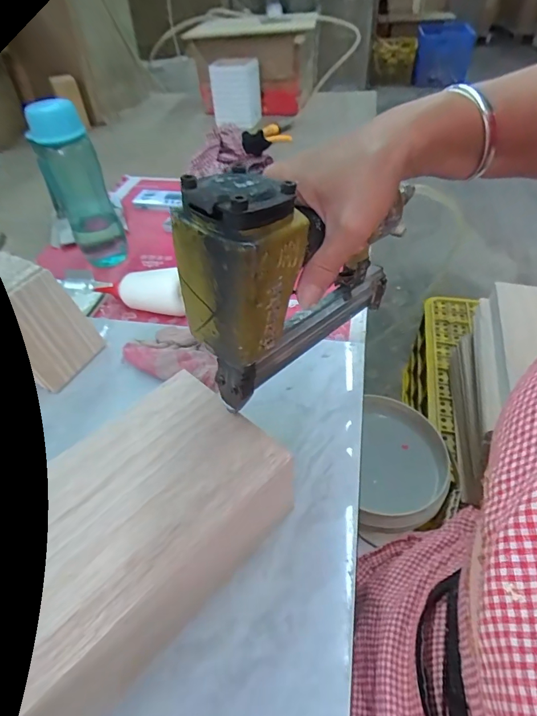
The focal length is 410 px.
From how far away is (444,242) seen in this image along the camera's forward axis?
5.909 ft

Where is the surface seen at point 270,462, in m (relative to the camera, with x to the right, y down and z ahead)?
(0.001, 0.074, 0.291)

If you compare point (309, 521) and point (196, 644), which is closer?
point (196, 644)

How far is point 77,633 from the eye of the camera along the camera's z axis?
22.2cm

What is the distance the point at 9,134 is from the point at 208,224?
57.66 inches

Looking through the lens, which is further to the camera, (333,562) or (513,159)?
(333,562)

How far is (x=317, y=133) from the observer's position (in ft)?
3.87

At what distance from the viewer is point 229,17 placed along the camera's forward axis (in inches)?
47.79

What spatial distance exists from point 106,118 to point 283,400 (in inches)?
51.08

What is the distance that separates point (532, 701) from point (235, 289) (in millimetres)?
189

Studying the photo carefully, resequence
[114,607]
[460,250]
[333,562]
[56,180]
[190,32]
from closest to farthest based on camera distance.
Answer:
1. [114,607]
2. [333,562]
3. [56,180]
4. [190,32]
5. [460,250]

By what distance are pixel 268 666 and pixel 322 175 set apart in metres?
0.33

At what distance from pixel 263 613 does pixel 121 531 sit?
12.8cm

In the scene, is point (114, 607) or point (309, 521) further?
point (309, 521)

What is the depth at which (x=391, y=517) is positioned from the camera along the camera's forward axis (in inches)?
26.46

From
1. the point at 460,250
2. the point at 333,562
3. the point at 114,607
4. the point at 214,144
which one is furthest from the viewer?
the point at 460,250

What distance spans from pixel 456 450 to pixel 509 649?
2.484ft

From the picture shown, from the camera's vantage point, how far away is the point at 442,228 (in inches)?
69.13

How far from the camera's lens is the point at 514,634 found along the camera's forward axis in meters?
0.13

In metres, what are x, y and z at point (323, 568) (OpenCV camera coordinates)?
(0.043, 0.166, 0.323)

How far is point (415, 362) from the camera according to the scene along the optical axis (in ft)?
3.90

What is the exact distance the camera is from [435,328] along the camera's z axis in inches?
43.22

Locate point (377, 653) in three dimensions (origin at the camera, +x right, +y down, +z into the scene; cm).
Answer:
(7.9, 21.6, 29.9)
